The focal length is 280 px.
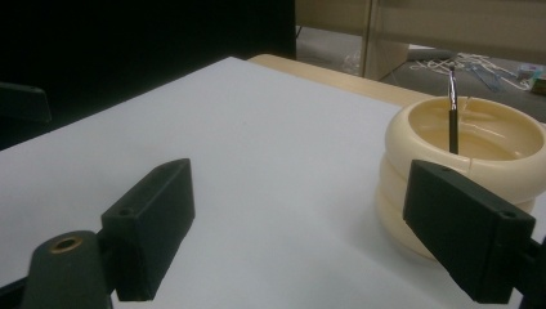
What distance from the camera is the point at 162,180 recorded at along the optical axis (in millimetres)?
78

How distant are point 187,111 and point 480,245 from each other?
0.435 m

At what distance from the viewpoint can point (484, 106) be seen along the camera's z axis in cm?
21.6

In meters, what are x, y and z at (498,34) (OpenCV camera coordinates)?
(1.014, -0.539, 1.245)

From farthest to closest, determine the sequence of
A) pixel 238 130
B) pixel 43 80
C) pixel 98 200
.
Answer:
pixel 43 80, pixel 238 130, pixel 98 200

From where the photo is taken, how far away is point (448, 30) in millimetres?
1354

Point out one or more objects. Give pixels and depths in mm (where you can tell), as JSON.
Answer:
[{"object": "stick", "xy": [452, 112], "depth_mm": 216}, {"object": "holder", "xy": [459, 169]}]

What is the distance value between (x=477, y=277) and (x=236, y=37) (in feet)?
4.178

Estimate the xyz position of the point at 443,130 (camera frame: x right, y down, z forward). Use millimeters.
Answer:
(148, -20, 240)

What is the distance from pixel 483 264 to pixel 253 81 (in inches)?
19.05

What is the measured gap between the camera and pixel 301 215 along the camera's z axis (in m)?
0.268

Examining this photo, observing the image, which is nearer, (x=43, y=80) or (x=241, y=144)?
(x=241, y=144)

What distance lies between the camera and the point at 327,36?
2.594 m

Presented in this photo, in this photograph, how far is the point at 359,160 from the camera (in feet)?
1.053

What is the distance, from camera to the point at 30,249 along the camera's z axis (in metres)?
0.267

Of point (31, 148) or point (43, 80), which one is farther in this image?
point (43, 80)

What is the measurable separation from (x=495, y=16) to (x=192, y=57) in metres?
1.313

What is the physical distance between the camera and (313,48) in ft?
7.896
